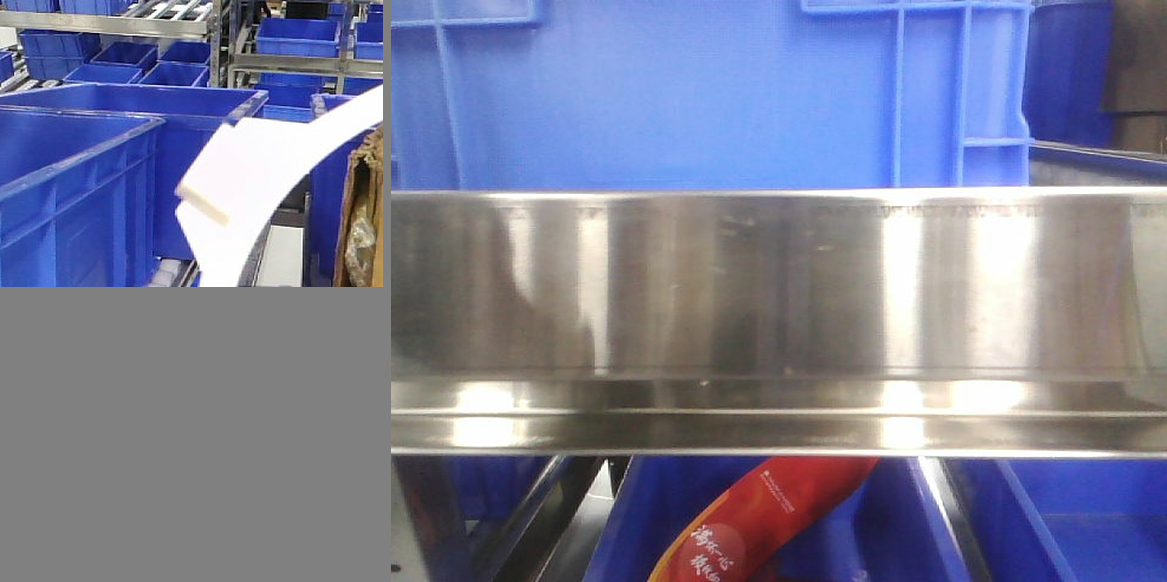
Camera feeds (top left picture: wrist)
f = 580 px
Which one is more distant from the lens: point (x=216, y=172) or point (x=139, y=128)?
Point (x=139, y=128)

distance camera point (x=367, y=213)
Approximately 0.319 meters

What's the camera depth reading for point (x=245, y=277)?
Approximately 0.588 meters

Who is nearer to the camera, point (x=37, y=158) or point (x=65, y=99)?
Point (x=37, y=158)

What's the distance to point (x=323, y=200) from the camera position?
Approximately 0.643 meters

